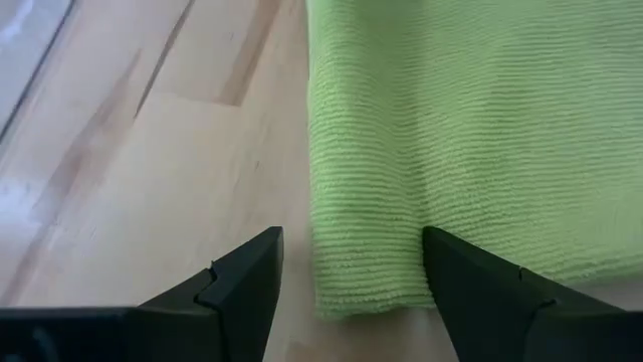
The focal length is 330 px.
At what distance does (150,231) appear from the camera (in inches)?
4.70

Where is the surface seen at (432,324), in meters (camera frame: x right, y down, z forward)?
(0.034, 0.045, 0.103)

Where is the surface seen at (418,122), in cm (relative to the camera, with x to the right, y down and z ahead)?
(3.5, -2.3, 12.3)

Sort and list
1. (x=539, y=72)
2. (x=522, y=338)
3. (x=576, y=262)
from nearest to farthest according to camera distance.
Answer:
(x=522, y=338) → (x=576, y=262) → (x=539, y=72)

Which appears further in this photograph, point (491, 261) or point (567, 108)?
point (567, 108)

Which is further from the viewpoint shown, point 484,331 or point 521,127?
point 521,127

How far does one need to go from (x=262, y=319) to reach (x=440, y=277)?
51 millimetres

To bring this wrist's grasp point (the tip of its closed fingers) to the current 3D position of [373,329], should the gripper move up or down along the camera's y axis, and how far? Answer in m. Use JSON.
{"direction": "down", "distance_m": 0.027}

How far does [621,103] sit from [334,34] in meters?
0.110

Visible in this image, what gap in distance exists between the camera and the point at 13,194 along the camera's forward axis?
128 mm

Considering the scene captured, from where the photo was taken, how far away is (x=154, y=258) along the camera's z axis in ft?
0.380

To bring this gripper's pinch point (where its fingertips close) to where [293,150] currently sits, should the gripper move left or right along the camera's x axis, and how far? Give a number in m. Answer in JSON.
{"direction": "left", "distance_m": 0.022}

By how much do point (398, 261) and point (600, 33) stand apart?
124 mm

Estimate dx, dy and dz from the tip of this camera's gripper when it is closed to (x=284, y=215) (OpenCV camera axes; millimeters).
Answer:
(-24, -8, 9)

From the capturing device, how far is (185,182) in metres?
0.125

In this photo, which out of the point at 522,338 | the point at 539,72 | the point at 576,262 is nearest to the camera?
the point at 522,338

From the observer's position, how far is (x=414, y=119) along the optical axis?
123 millimetres

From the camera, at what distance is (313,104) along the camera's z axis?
0.117 meters

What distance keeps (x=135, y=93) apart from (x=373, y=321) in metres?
0.135

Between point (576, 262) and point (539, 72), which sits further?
point (539, 72)

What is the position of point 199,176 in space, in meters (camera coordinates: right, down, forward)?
(-0.048, -0.003, 0.126)

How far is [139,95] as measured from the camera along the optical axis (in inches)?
5.56

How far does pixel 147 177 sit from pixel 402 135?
0.100m

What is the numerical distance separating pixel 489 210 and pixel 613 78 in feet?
0.245

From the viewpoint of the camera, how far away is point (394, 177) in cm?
11.1

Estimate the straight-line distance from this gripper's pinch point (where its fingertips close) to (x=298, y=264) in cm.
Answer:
2.1

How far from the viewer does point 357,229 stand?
10.3 centimetres
